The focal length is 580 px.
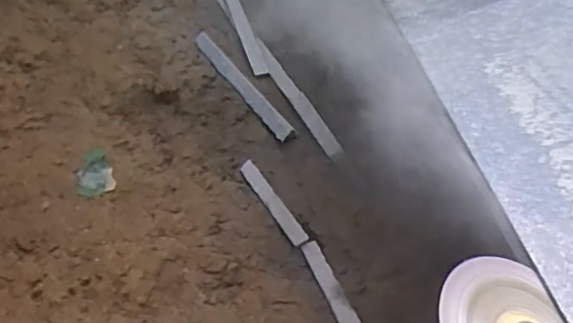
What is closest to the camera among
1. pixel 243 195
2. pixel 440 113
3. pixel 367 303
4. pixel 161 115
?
pixel 440 113

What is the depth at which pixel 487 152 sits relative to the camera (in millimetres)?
382

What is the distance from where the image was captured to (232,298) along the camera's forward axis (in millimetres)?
605

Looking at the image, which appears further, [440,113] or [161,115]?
[161,115]

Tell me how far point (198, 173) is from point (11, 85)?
325 mm

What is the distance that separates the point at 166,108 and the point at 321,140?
0.702ft

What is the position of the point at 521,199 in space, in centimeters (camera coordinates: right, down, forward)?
(14.7, 2.4, 36.2)

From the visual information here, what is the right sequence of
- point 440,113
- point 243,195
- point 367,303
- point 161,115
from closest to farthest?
point 440,113 < point 367,303 < point 243,195 < point 161,115

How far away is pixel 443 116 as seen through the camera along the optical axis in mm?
403

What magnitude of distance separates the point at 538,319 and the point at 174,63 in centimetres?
58.2

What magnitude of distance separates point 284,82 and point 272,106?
38 mm

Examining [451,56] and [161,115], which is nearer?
[451,56]

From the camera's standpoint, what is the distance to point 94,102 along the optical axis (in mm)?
762

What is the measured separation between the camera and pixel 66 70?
80.2 centimetres

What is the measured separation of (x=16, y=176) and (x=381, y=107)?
19.74 inches

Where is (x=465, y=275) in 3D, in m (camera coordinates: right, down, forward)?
(0.096, 0.062, 0.312)

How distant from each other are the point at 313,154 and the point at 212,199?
0.125 meters

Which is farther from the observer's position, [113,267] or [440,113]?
[113,267]

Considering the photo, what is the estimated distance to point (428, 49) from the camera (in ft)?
1.435

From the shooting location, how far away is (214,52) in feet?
2.528

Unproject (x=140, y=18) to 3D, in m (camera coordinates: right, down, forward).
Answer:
(-0.210, -0.206, 0.837)

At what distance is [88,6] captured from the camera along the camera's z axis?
34.78 inches

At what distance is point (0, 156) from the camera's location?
72.9 centimetres
